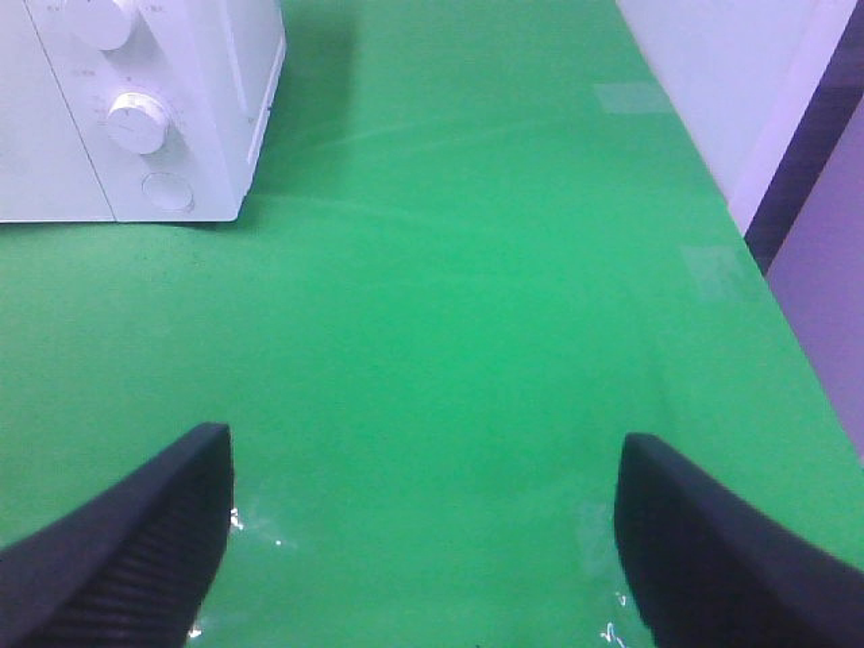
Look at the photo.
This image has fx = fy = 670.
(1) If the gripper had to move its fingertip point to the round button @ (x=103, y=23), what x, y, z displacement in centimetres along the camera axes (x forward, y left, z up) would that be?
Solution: (26.8, 18.8, 18.8)
